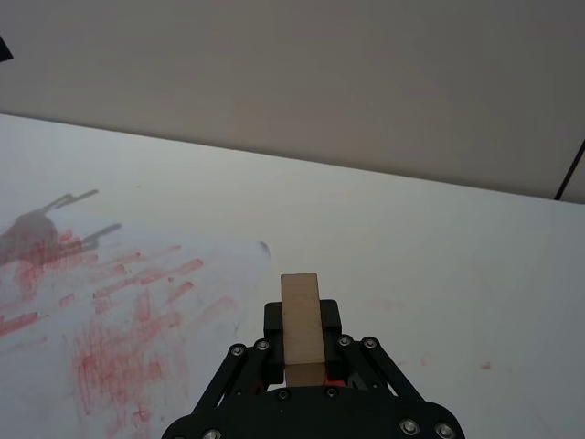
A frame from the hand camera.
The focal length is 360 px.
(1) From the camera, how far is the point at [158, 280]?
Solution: 32 cm
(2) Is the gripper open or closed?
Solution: Closed on an object
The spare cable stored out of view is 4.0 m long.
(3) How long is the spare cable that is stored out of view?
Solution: The spare cable is 4.0 m long.
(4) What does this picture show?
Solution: A black robotic gripper holds a tan wooden block above a white surface, with a sheet of paper covered in red marks to the left and a pale wall behind.
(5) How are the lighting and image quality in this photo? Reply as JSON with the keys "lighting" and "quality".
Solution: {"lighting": "dim and soft, with a shadow on the left", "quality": "fairly clear but slightly soft"}
